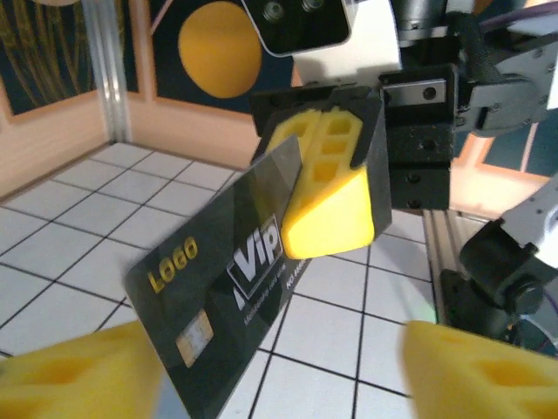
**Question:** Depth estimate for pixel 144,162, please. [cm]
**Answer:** 74.0

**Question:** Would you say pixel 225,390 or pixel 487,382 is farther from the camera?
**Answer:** pixel 225,390

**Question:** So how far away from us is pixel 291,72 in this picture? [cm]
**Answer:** 67.6

